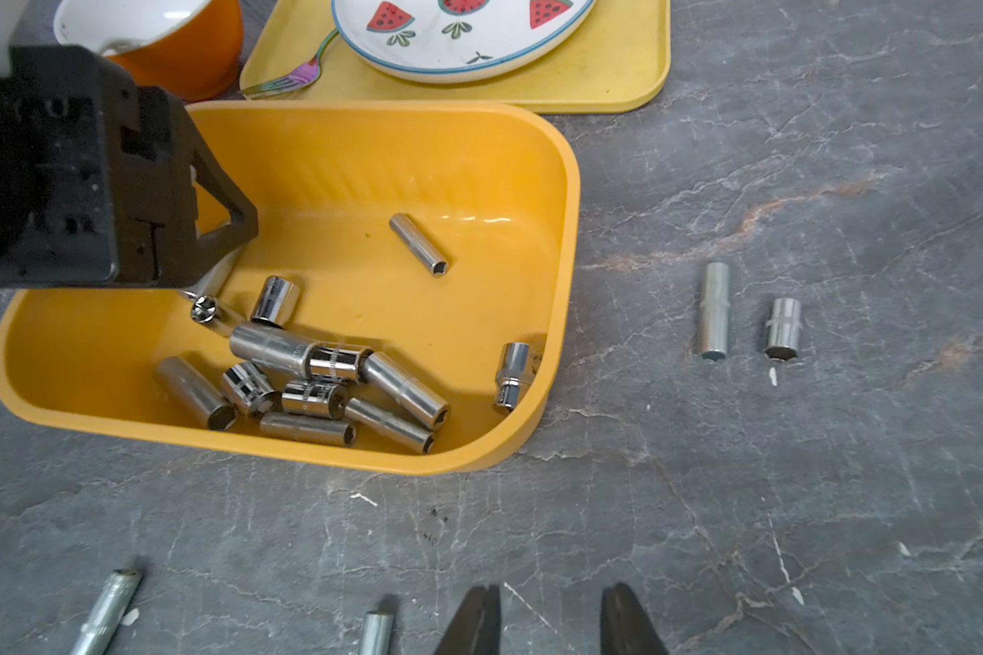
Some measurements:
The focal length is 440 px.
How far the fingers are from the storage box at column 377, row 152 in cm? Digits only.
22.6
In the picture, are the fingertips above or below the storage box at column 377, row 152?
below
